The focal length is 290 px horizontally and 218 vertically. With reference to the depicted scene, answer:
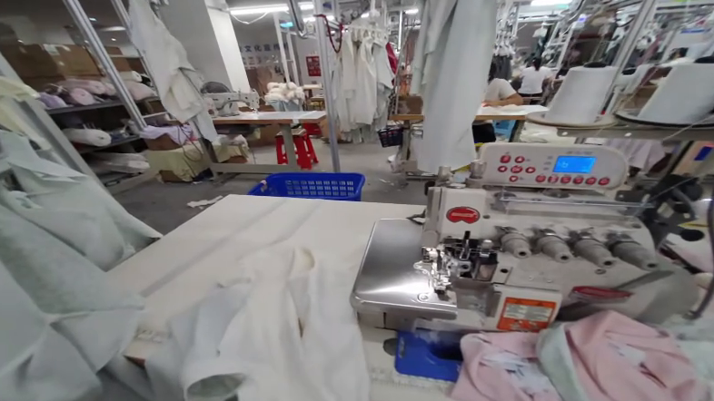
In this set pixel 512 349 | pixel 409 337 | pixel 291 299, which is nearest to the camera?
pixel 512 349

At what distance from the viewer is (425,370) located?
32.5 centimetres

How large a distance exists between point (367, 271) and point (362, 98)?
2.57 meters

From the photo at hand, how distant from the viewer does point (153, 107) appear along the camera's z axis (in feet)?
12.92

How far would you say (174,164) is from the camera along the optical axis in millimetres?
2927

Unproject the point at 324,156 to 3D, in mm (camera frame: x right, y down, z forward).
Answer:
(-418, -729, 3675)

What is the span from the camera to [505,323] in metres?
0.34

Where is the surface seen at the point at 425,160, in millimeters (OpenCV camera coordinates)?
(251, -196, 1084)

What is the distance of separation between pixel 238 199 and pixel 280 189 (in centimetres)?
149.0

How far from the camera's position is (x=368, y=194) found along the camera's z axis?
9.336 feet

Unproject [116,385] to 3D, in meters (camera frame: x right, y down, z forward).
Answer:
(-0.310, 0.315, 0.355)

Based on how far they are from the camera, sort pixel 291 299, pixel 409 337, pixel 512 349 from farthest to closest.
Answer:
pixel 291 299 → pixel 409 337 → pixel 512 349

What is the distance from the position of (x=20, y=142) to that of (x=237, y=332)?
496 millimetres

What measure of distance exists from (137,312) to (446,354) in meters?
0.40

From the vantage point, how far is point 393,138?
96.15 inches

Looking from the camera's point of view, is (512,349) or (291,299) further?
(291,299)

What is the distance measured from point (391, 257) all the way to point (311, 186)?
1.96 m

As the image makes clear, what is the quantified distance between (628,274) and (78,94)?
14.765ft

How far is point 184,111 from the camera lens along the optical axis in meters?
1.66

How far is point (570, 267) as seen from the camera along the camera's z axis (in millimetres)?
314

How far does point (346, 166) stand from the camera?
10.843ft

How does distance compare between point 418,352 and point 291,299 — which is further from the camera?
point 291,299

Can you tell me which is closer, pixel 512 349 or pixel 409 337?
pixel 512 349
